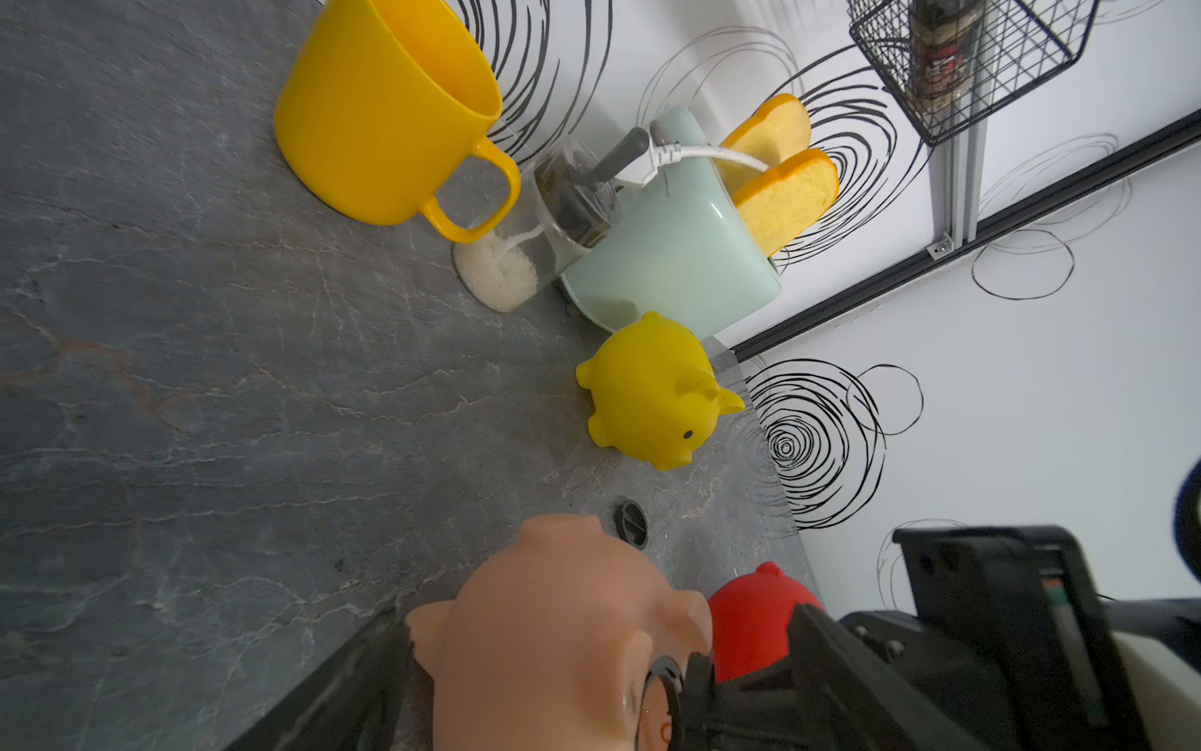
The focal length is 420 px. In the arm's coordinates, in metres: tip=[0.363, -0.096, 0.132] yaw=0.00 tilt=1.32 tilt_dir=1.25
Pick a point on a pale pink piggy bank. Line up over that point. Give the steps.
Pale pink piggy bank: at (540, 650)
Going straight down, the gripper lands at: (330, 672)
Error right in the image ~ 0.027 m
Error up in the image ~ 0.002 m
Image right, in the arm's axes = (cos(yaw), sin(yaw)) = (cos(0.00), sin(0.00)) = (1.000, 0.000)
Image up, in the arm's axes = (-sin(yaw), cos(yaw)) = (0.000, 1.000)
Move = error right * image right + error up * image up = 0.027 * (1.000, 0.000) + 0.002 * (0.000, 1.000) = (0.027, 0.002) m
Goal = tip + move = (0.363, -0.096) + (0.027, 0.002) = (0.390, -0.094) m
Distance to move = sqrt(0.027**2 + 0.002**2) = 0.027 m
Lined up to begin with (within 0.02 m)? 0.027 >= 0.02, so no
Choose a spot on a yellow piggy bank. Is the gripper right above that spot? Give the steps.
Yellow piggy bank: at (660, 400)
Going straight down, the gripper lands at: (330, 672)
Error right in the image ~ 0.141 m
Error up in the image ~ 0.167 m
Image right, in the arm's axes = (cos(yaw), sin(yaw)) = (cos(0.00), sin(0.00)) = (1.000, 0.000)
Image up, in the arm's axes = (-sin(yaw), cos(yaw)) = (0.000, 1.000)
Move = error right * image right + error up * image up = 0.141 * (1.000, 0.000) + 0.167 * (0.000, 1.000) = (0.141, 0.167) m
Goal = tip + move = (0.363, -0.096) + (0.141, 0.167) = (0.504, 0.071) m
Distance to move = sqrt(0.141**2 + 0.167**2) = 0.219 m
Lined up (within 0.02 m)? 0.219 >= 0.02, so no
